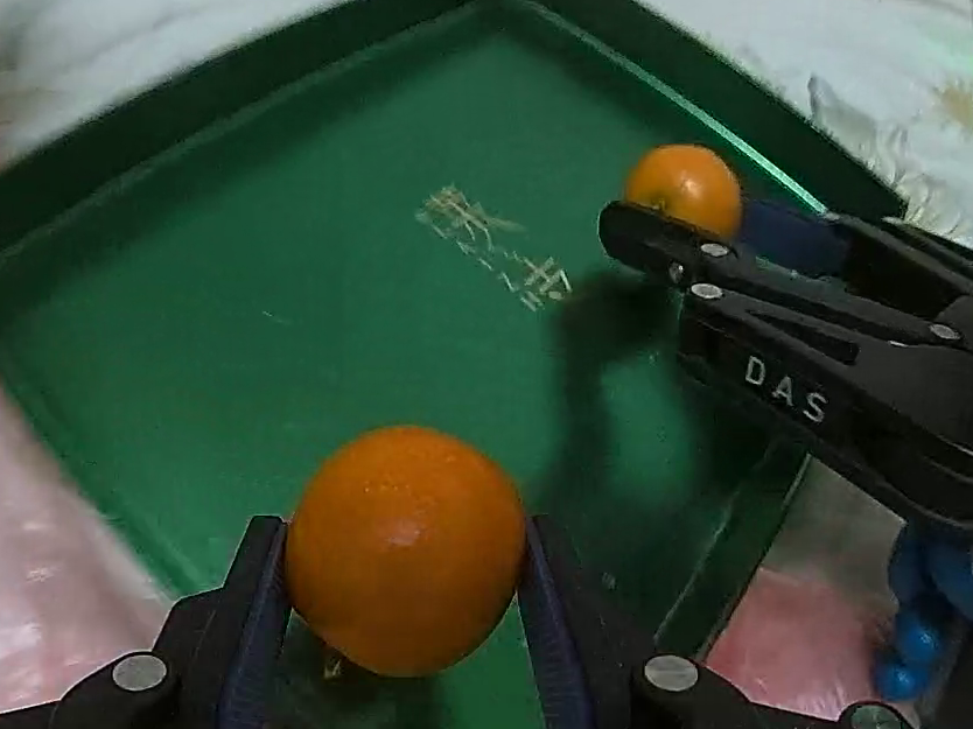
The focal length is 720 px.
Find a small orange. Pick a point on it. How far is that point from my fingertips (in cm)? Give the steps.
Where the fingertips would meet: pixel (397, 539), depth: about 13.1 cm
Small orange: pixel (405, 546), depth: about 10.2 cm
Ahead = object depth - fingertip depth = 10.2 - 13.1 = -2.9 cm
Right of the fingertips: about 0.1 cm
Down from the fingertips: about -0.7 cm
Straight-line distance = sqrt(ahead^2 + right^2 + down^2) = sqrt((-2.9)^2 + 0.1^2 + (-0.7)^2) = 3.0 cm
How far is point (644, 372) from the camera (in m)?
0.21
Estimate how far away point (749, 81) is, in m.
0.27
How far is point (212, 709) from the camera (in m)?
0.07
